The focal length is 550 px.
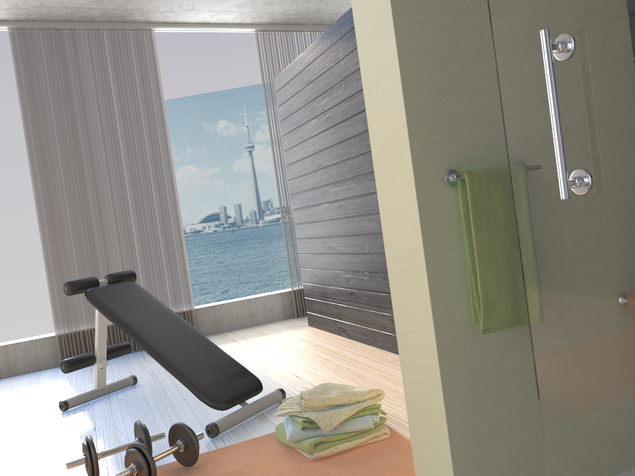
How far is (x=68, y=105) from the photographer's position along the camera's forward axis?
448 centimetres

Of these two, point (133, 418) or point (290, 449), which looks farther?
point (133, 418)

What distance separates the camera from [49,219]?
4411 millimetres

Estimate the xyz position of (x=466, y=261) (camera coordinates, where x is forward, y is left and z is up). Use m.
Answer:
(1.47, -0.40, -0.06)

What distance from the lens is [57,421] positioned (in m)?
3.01

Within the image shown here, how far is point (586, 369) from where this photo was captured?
1.03 m

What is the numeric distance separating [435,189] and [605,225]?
536 millimetres

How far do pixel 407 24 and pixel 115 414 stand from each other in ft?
8.36

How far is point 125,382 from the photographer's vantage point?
11.4 ft

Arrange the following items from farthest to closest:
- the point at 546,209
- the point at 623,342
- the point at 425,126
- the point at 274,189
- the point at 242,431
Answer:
the point at 274,189
the point at 242,431
the point at 425,126
the point at 546,209
the point at 623,342

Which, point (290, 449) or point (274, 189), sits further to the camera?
point (274, 189)

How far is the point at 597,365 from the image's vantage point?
1.01m

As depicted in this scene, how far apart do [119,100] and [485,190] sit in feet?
13.1

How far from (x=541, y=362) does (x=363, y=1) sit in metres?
1.04

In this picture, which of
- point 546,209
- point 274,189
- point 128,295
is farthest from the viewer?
point 274,189

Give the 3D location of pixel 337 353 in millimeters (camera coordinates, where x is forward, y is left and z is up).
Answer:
(3645, -129, -767)

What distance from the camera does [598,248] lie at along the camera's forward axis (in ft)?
3.18

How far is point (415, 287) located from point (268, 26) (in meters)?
4.27

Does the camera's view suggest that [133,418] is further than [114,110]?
No

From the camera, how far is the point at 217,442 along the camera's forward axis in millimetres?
2372

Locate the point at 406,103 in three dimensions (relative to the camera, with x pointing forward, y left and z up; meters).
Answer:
(1.41, -0.23, 0.34)

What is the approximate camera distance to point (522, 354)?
154cm

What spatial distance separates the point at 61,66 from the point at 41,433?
2.97m
